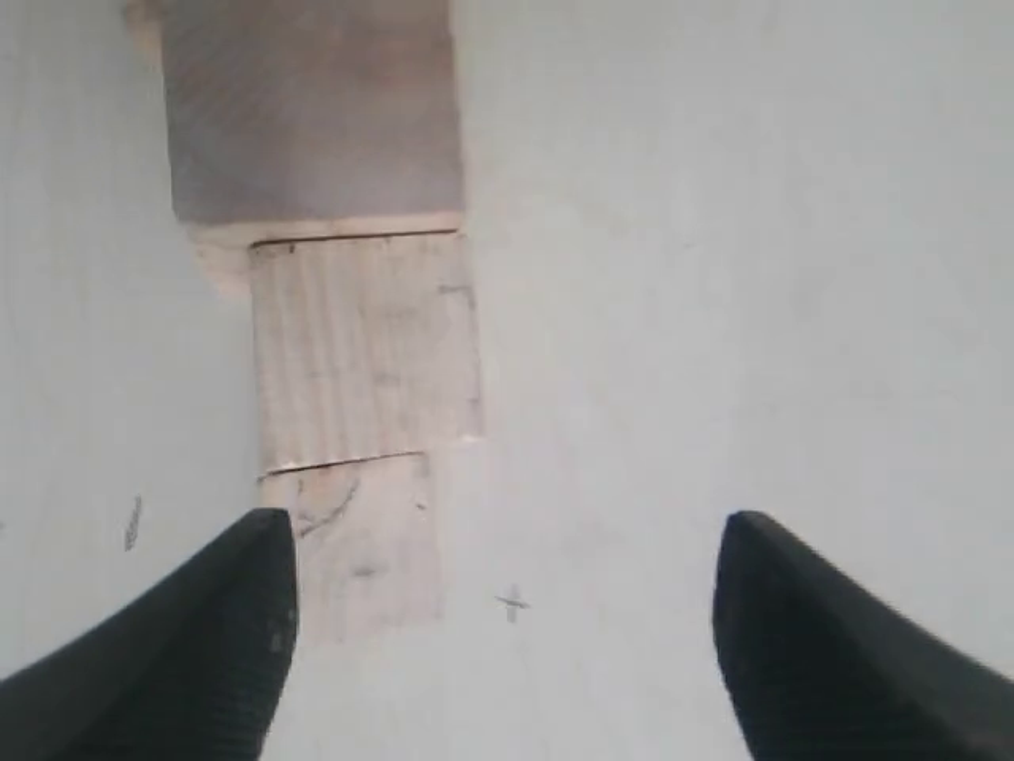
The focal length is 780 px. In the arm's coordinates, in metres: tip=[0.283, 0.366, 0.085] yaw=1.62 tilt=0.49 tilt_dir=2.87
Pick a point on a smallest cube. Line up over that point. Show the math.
Smallest cube: at (368, 544)
Where the gripper would land: (434, 499)
Gap right in the picture ≈ -0.019 m
Gap up in the picture ≈ -0.005 m
Picture right, in the arm's axes = (cos(yaw), sin(yaw)) = (cos(1.62), sin(1.62)) = (-0.049, 0.999)
Picture up, in the arm's axes = (-sin(yaw), cos(yaw)) = (-0.999, -0.049)
Move = gap right × picture right + gap up × picture up = -0.019 × (-0.049, 0.999) + (-0.005) × (-0.999, -0.049) = (0.006, -0.019) m
Goal = tip + move = (0.283, 0.366) + (0.006, -0.019) = (0.289, 0.347) m
Length of the move = √(0.006² + (-0.019)²) = 0.01992 m
Lined up already (within 0.02 m)? 0.01992 < 0.02, so yes
